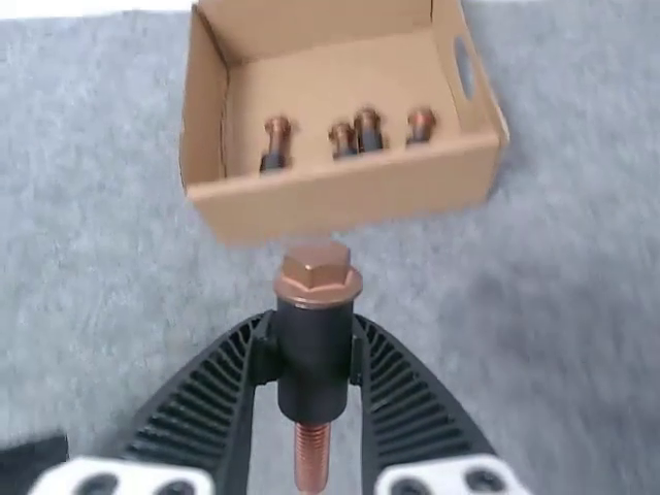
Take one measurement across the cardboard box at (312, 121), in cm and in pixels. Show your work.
Physical size ≈ 20.5 cm
Edge pixels: (183, 121), (504, 121)
Size in the image = 504 - 183 = 321 px
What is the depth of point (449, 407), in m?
0.089
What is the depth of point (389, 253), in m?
0.314
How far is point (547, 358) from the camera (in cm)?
27.0
